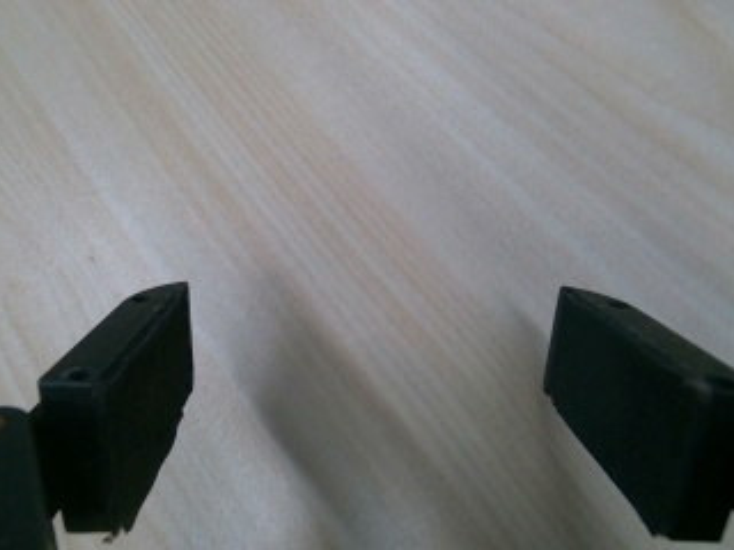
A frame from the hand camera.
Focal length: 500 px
Please estimate how far the spot at pixel (x=216, y=101) lies from the spot at pixel (x=698, y=216).
[A] 4.7 inches
[B] 2.8 inches
[A]

how far apart the spot at pixel (x=212, y=271) and the spot at pixel (x=606, y=134)
[A] 7.5 inches
[B] 3.9 inches
[B]

Given the spot at pixel (x=400, y=184) and the spot at pixel (x=569, y=338), return the one closer to the camera.
[A] the spot at pixel (x=569, y=338)
[B] the spot at pixel (x=400, y=184)
[A]

For this image, determine the depth of the spot at pixel (x=212, y=271).
[A] 4.9 inches
[B] 10.6 inches
[A]

What's the depth of the spot at pixel (x=606, y=134) in this frame?
[A] 1.1 inches
[B] 4.8 inches
[C] 10.0 inches
[D] 2.3 inches
[B]

Estimate the true distance between the spot at pixel (x=400, y=184) and the spot at pixel (x=569, y=338).
[A] 2.2 inches
[B] 3.1 inches
[A]

